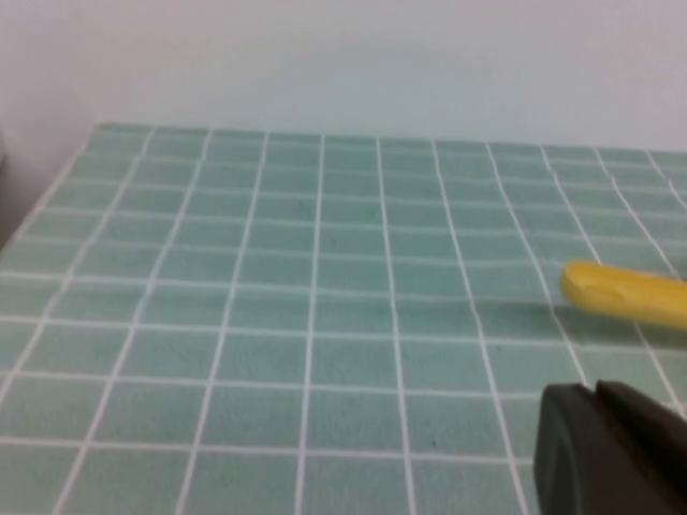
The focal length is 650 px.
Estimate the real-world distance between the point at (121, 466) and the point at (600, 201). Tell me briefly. The straight-line distance between the point at (121, 466) and the point at (600, 201) is 0.429 m.
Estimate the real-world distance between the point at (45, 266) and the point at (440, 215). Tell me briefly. The straight-line distance between the point at (45, 266) and the point at (440, 215) is 0.289 m.
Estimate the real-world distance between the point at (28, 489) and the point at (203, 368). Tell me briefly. The straight-line distance between the point at (28, 489) and the point at (203, 368) is 0.103 m.
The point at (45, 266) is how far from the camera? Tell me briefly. The camera is separated from the point at (45, 266) by 0.427 m.
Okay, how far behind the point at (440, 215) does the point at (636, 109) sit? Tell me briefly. The extra depth of the point at (636, 109) over the point at (440, 215) is 0.094 m.
